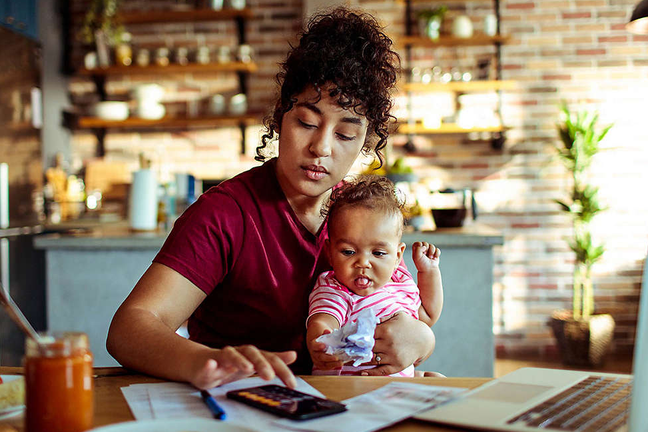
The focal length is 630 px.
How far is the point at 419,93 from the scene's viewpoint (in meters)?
4.85

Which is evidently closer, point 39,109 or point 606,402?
point 606,402

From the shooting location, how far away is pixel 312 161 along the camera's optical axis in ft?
4.77

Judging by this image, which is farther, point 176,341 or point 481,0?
point 481,0

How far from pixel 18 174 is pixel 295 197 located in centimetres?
298

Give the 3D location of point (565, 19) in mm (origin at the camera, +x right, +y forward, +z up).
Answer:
(1795, 4700, 1461)

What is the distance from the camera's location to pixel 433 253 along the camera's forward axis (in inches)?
64.3

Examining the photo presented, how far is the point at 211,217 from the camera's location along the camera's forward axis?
4.50ft

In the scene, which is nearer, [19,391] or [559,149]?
[19,391]

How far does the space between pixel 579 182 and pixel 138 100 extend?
3.33 metres

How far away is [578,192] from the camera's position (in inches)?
169

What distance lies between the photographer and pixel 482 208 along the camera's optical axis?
15.6ft

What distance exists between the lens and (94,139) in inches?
204

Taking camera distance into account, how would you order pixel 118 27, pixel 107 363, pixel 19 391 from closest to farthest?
pixel 19 391, pixel 107 363, pixel 118 27

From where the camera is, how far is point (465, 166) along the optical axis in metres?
4.80

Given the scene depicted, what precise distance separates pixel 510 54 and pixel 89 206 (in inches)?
135

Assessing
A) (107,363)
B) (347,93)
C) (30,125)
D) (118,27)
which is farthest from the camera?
(118,27)

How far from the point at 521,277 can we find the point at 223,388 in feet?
13.1

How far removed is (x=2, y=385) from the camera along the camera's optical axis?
3.05 ft

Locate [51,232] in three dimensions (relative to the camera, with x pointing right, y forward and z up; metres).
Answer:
(-1.86, 4.29, -0.11)

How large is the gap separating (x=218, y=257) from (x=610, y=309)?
3.92 m

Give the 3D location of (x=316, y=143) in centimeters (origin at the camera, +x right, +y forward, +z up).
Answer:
(-2, 145, 17)

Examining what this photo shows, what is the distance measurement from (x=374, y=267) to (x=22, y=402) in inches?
33.7
